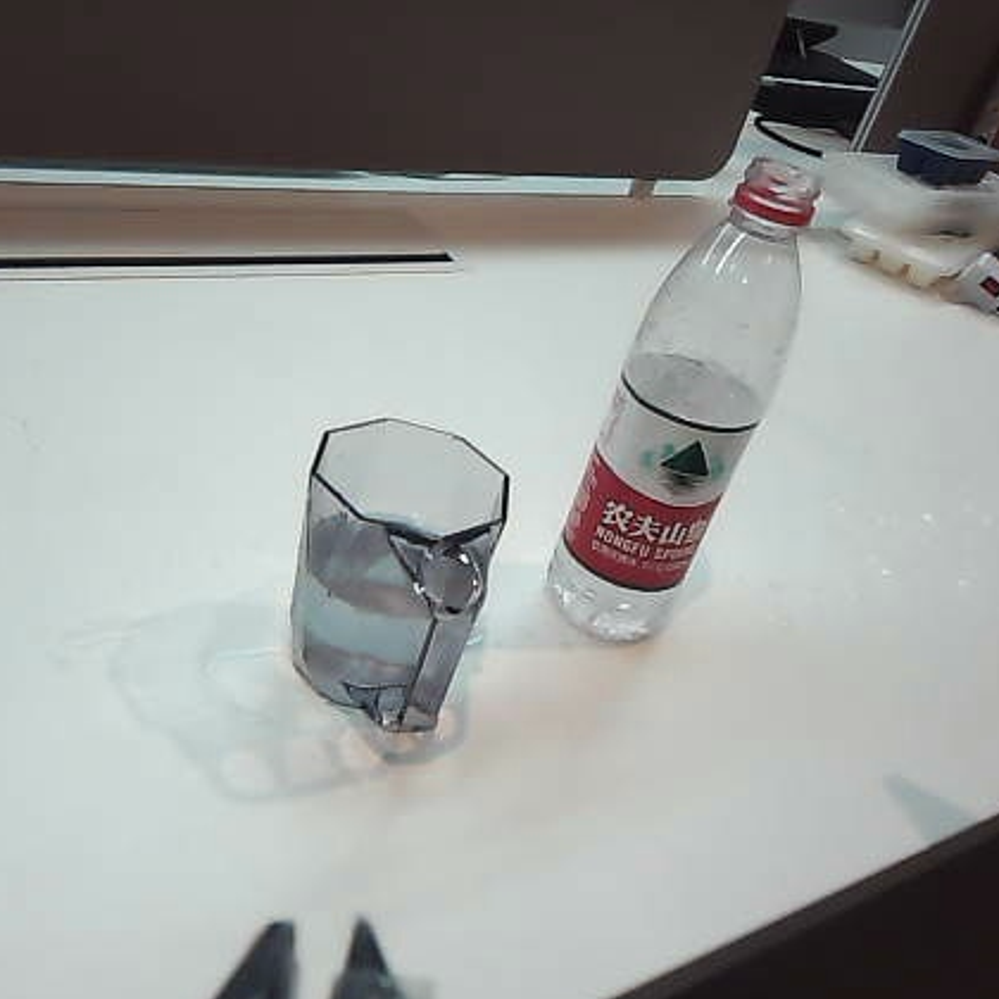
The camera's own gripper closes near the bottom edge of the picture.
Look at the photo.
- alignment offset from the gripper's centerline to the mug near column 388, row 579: left 0.8 cm and down 13.1 cm
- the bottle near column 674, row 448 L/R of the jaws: right
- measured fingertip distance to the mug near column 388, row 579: 30.9 cm
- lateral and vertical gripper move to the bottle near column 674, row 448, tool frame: right 11.2 cm and down 11.3 cm
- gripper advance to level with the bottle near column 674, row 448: 35.9 cm
